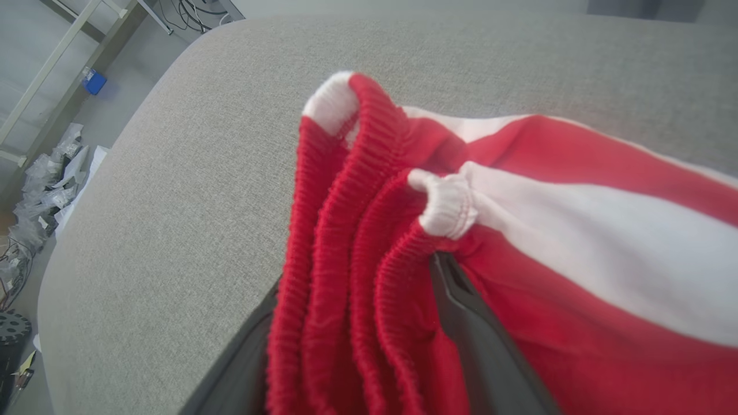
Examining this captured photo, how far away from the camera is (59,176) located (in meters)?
1.264

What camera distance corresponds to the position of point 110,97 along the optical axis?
135.4cm

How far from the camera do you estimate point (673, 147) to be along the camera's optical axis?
9.6cm

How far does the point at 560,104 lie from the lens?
0.120m

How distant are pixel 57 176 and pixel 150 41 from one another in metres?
0.785

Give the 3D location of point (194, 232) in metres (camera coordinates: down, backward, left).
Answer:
(0.002, -0.194, 0.120)

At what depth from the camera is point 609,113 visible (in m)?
0.111

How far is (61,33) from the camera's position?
132.8 cm

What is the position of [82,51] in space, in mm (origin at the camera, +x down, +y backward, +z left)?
(-945, -1409, 1506)

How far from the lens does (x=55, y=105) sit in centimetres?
145.0

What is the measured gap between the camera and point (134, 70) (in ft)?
4.373

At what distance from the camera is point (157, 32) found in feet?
4.421

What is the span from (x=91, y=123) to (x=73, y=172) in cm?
35.4

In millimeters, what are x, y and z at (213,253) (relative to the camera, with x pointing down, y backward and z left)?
(15, -181, 99)
